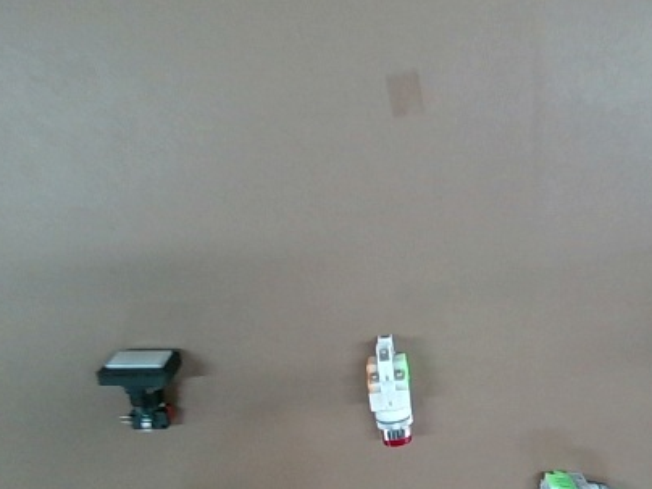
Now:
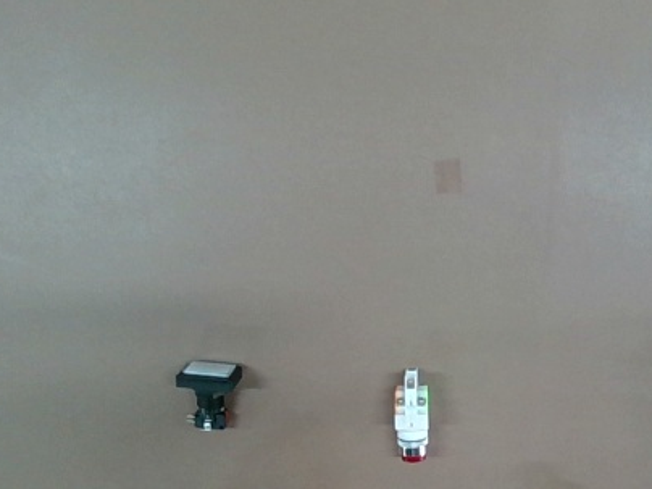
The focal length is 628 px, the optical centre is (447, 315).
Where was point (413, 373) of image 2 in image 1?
[387, 341]
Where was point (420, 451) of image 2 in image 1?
[404, 432]
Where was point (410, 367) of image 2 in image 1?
[383, 334]
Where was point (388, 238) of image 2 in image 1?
[339, 178]
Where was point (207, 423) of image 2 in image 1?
[146, 423]
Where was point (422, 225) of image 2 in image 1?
[379, 158]
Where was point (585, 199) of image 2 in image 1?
[578, 108]
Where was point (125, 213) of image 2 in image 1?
[5, 176]
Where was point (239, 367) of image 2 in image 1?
[176, 352]
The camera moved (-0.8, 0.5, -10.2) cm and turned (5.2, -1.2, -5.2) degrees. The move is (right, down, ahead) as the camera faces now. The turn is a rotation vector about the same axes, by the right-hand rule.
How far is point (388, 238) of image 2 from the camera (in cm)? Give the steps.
Same point in image 1: (339, 178)
Lens distortion: small
With the camera's turn undone = (339, 178) rotated by (-5.2, 1.2, 5.2) degrees = (364, 229)
Parallax in x = 364 - 388 = -24 px
Pixels from centre = 364 - 447 = -83 px
Depth = (focal length * move right - pixels from centre * move ahead) / parallax = (628 * (-0.8) - (-83) * (-10.2)) / (-24) = (-502.4 - 846.6) / (-24) = -1349 / (-24) = 56.2 cm
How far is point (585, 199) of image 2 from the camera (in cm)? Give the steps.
Same point in image 1: (578, 108)
Lens distortion: small
With the camera's turn undone = (578, 108) rotated by (-5.2, 1.2, 5.2) degrees = (604, 182)
Parallax in x = 604 - 585 = 19 px
Pixels from centre = 604 - 447 = 157 px
Depth = (focal length * move right - pixels from centre * move ahead) / parallax = (628 * (-0.8) - 157 * (-10.2)) / 19 = (-502.4 - (-1601.4)) / 19 = 1099 / 19 = 57.8 cm
